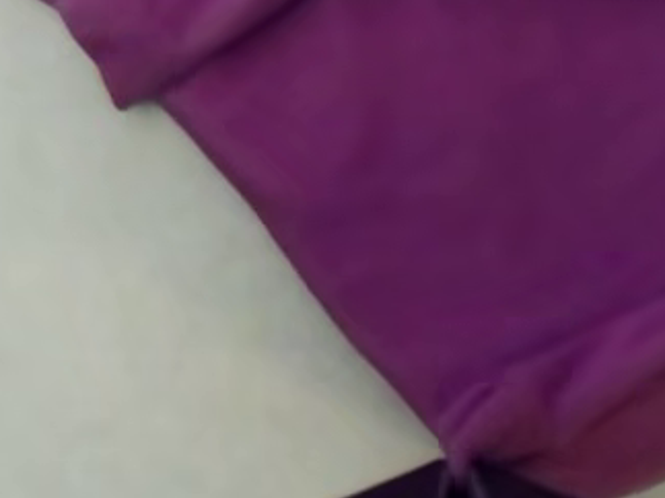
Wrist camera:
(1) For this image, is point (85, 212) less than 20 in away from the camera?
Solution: yes
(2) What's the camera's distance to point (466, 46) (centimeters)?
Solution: around 20.0 cm
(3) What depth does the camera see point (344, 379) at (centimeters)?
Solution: around 19.4 cm
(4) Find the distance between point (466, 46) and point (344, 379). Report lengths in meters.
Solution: around 0.102 m
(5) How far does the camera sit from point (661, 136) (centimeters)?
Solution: around 18.7 cm
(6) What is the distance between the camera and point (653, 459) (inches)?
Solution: around 6.5 in
